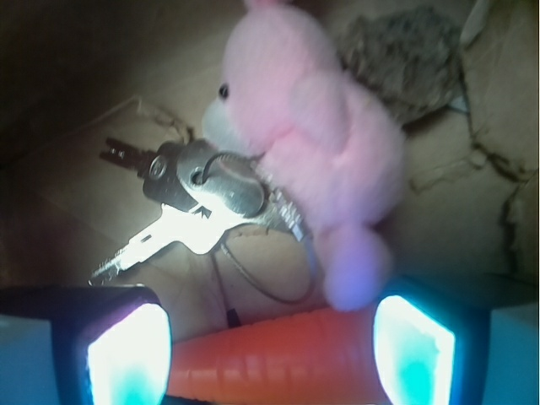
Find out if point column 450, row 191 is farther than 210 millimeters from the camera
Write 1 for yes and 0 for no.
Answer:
0
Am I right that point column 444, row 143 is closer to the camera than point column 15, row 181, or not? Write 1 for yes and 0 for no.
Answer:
1
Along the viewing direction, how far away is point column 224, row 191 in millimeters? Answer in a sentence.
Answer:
The camera is separated from point column 224, row 191 by 96 millimeters.
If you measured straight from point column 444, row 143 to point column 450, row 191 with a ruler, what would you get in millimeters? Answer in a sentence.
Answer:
Point column 450, row 191 lies at a distance from point column 444, row 143 of about 16 millimeters.
